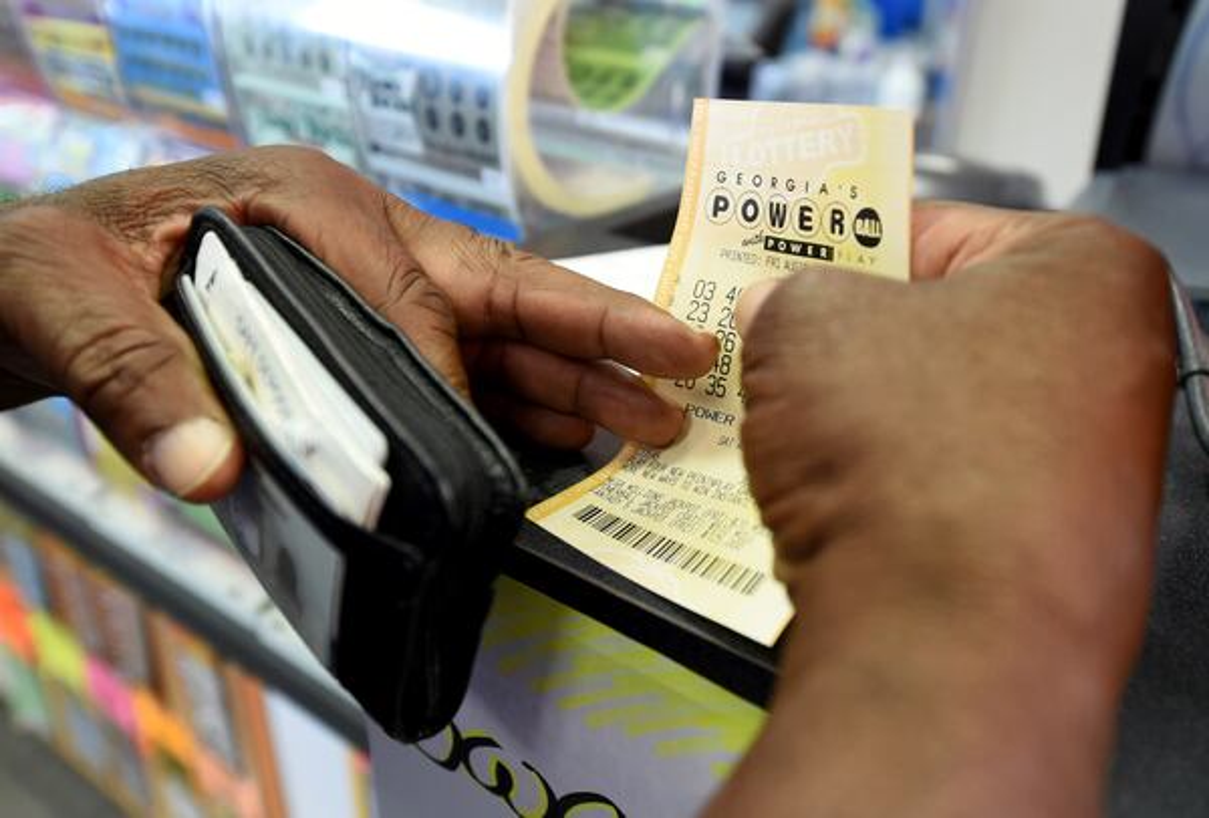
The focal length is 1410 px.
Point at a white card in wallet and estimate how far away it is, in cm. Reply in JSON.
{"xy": [289, 389], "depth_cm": 33.9}
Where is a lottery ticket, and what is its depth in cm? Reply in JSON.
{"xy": [712, 258], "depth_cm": 42.9}
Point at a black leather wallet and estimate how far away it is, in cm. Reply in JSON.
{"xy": [426, 516], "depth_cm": 31.7}
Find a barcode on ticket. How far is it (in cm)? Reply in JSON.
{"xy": [674, 551], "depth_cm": 39.0}
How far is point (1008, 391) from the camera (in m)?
0.318
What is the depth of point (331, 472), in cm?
32.3
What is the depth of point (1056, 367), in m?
0.322
